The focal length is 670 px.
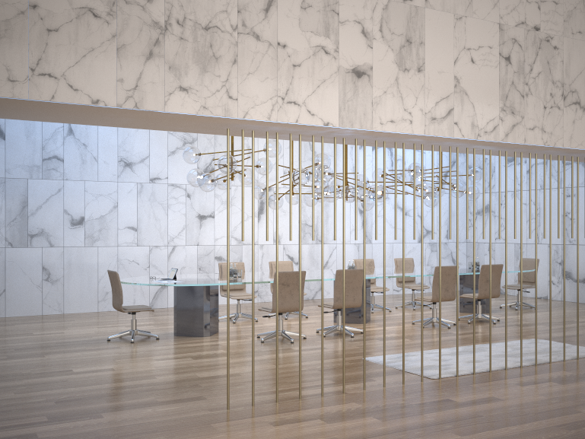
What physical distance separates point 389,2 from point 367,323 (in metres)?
6.14

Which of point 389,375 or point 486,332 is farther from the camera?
point 486,332

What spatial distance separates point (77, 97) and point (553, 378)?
5.42 metres

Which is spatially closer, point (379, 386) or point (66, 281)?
point (379, 386)

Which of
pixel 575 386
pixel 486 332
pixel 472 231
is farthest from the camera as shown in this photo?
pixel 472 231

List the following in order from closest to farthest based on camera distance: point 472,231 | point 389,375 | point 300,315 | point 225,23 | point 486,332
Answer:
point 225,23, point 300,315, point 389,375, point 486,332, point 472,231

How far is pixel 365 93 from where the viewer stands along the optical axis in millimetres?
6281

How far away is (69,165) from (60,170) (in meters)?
0.19

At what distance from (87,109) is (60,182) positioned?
785 cm

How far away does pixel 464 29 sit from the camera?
22.6 feet

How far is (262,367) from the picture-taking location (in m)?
7.65

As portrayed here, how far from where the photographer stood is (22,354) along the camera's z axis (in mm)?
8515

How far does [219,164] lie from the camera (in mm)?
9787

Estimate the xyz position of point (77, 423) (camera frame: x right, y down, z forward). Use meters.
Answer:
(-1.74, 1.65, 5.47)

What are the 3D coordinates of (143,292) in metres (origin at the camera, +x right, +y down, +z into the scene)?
(-2.94, 1.44, 13.38)

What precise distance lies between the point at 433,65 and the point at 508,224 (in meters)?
10.4

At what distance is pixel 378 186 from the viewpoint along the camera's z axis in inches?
440

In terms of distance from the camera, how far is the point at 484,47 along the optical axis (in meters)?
7.00

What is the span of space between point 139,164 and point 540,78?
327 inches

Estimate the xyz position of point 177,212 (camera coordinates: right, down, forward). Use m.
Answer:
(-2.33, -0.14, 13.73)

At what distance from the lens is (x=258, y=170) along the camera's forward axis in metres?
10.9

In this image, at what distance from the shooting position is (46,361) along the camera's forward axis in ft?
26.6

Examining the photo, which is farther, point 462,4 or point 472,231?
point 472,231
